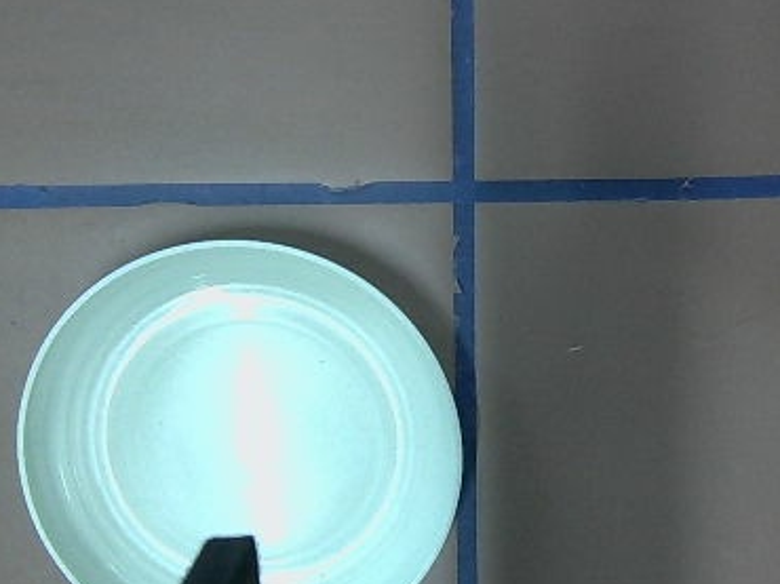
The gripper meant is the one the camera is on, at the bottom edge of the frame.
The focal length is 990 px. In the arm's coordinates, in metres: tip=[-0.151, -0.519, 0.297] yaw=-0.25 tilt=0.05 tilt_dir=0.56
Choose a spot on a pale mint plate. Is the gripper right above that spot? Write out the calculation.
Pale mint plate: at (228, 388)
Spot straight below the gripper: (502, 295)
Offset right in the picture ~ -0.126 m
Offset up in the picture ~ -0.039 m
Picture right, in the arm's axes = (cos(yaw), sin(yaw)) = (cos(-0.25), sin(-0.25)) = (0.969, -0.247)
Picture up, in the arm's axes = (-sin(yaw), cos(yaw)) = (0.247, 0.969)
Move = offset right * picture right + offset up * picture up = -0.126 * (0.969, -0.247) + (-0.039) * (0.247, 0.969) = (-0.132, -0.007) m
Goal = tip + move = (-0.151, -0.519) + (-0.132, -0.007) = (-0.283, -0.526) m
Length of the move = sqrt((-0.132)**2 + (-0.007)**2) = 0.132 m
Lined up (within 0.02 m)? 0.132 >= 0.02, so no
